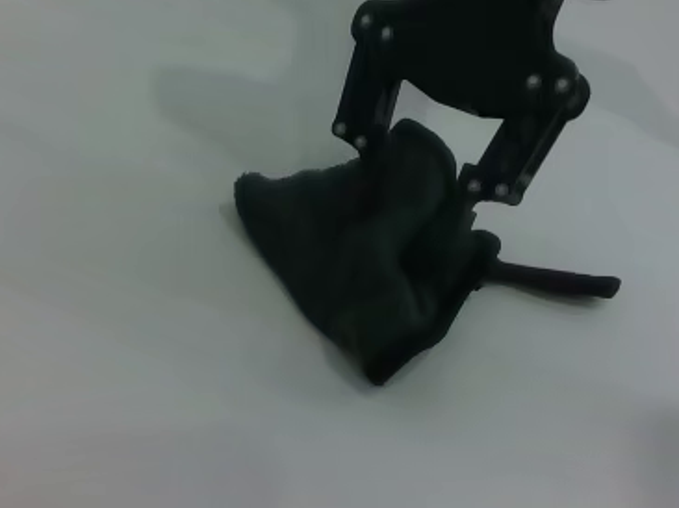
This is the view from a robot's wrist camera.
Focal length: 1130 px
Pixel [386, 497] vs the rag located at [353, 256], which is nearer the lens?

pixel [386, 497]

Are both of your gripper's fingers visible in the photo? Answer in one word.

Yes

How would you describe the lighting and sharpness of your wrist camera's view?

The image is dim and somewhat blurry, with the dark things showing little detail.

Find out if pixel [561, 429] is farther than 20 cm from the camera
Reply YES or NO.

YES

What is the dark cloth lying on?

A pale, plain surface

